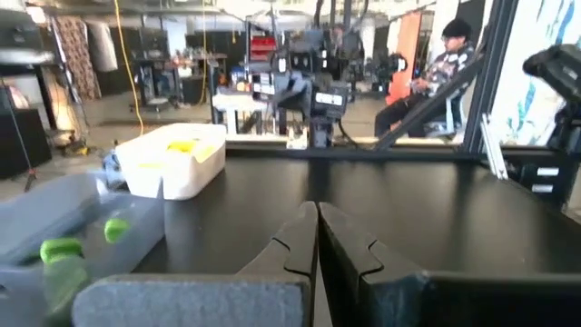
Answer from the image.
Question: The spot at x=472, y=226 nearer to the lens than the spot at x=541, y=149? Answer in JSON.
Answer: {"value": true}

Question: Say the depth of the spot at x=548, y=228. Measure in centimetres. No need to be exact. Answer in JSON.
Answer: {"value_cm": 42}

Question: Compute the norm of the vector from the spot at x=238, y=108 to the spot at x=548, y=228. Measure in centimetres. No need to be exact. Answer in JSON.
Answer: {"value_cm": 155}

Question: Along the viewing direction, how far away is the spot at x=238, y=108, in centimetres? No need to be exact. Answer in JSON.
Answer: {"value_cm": 174}

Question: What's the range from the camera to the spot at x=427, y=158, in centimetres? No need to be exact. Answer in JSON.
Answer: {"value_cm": 68}

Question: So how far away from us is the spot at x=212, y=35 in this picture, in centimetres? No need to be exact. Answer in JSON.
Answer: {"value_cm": 396}

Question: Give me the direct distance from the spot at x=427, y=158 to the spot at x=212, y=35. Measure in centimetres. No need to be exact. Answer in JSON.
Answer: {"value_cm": 396}

